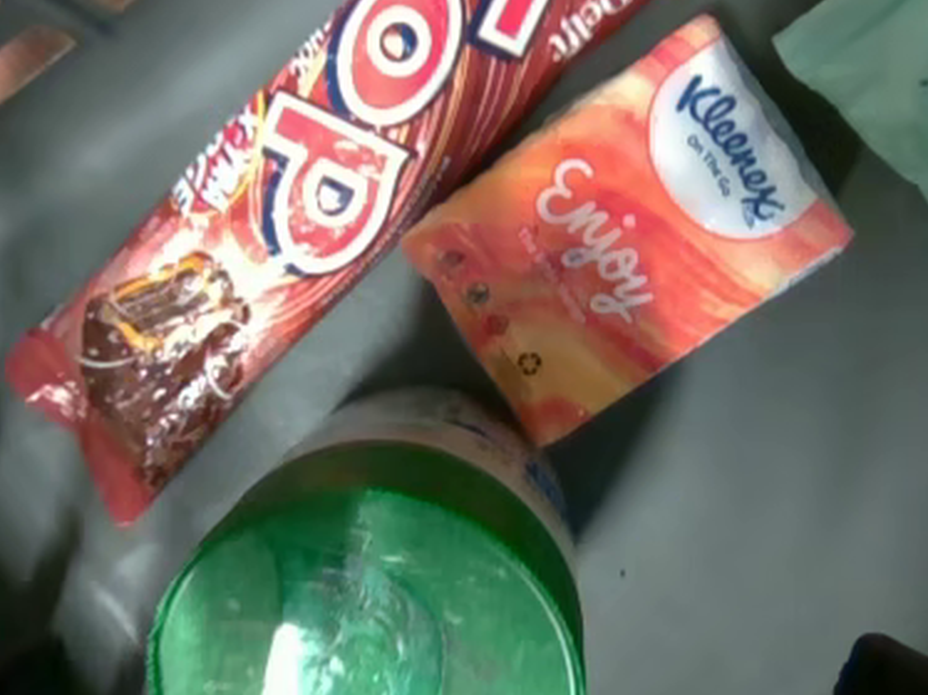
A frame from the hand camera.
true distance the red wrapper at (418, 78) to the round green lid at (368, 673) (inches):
4.4
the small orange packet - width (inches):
2.0
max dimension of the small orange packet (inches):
2.8
